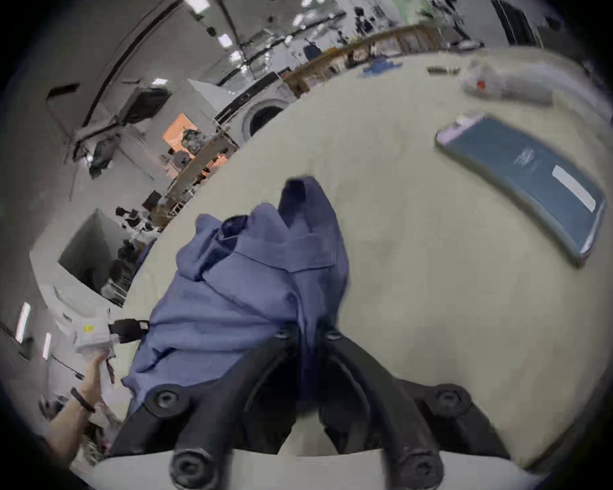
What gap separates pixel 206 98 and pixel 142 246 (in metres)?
4.889

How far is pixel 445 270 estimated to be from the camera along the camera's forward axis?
8.4 centimetres

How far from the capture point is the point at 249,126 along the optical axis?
1256mm

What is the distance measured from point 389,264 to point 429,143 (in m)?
0.127

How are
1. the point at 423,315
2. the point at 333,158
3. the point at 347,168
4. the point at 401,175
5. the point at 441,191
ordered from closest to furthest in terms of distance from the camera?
the point at 423,315 → the point at 441,191 → the point at 401,175 → the point at 347,168 → the point at 333,158

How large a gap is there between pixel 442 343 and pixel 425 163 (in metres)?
0.134

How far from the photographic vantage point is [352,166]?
0.184 meters

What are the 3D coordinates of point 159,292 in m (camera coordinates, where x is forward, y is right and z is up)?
(0.376, -0.367, -0.121)

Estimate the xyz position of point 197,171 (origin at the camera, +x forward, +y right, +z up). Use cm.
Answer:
(149.8, -102.1, 68.0)

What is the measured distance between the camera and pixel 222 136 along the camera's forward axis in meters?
1.334

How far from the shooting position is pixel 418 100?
18.6cm

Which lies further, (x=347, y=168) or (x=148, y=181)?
(x=148, y=181)

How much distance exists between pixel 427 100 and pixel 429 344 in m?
0.288

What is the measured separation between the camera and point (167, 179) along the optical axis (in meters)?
4.868

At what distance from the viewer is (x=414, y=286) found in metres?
0.091

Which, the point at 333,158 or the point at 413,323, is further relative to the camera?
the point at 333,158

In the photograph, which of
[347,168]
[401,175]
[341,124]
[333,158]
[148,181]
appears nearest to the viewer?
[401,175]

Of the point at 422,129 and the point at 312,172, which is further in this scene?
the point at 312,172

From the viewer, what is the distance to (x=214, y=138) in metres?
1.287

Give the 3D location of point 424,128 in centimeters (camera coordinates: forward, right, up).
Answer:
(15.1, 12.5, 12.3)

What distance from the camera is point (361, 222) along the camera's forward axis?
5.41 inches

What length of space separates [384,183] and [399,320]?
108 mm

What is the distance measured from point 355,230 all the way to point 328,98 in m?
0.536
